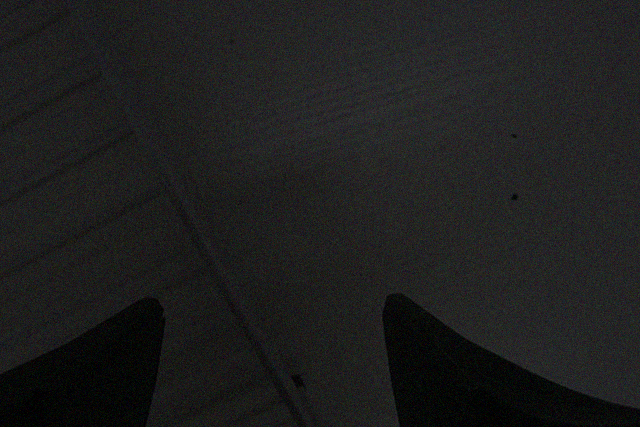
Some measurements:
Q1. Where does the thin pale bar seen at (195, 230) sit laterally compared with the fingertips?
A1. 4.0 centimeters left.

